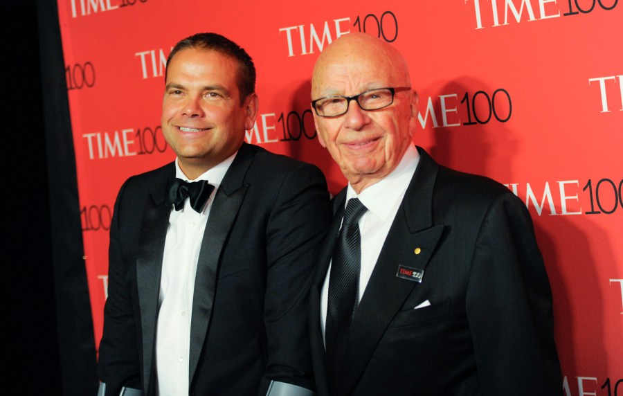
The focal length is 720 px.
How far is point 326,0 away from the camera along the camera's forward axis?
8.33ft

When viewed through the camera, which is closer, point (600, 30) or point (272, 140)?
point (600, 30)

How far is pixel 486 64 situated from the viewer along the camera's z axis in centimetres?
226

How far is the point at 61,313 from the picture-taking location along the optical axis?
3.27 metres

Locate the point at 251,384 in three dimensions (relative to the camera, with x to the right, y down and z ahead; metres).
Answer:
(-0.17, 0.54, 2.07)

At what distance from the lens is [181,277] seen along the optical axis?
214cm

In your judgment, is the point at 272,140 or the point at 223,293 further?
the point at 272,140

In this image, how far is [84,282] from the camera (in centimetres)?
324

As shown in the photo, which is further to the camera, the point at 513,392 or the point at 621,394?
the point at 621,394

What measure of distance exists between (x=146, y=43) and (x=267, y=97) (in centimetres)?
64

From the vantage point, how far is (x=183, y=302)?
6.95ft

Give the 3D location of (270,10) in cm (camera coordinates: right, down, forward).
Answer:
(-15, -70, 267)

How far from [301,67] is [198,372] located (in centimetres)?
117

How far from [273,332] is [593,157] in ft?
3.52

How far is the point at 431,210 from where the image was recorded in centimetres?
175

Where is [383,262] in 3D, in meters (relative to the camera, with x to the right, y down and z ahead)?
(0.18, 0.16, 1.74)

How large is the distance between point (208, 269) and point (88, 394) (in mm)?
1527

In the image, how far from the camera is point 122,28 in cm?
304

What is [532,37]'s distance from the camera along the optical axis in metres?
2.18

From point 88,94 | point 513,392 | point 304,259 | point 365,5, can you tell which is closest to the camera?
point 513,392

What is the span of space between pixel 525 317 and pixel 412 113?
2.04ft

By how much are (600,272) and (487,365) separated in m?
0.69

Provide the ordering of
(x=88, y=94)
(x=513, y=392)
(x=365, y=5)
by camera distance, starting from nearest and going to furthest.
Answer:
(x=513, y=392)
(x=365, y=5)
(x=88, y=94)
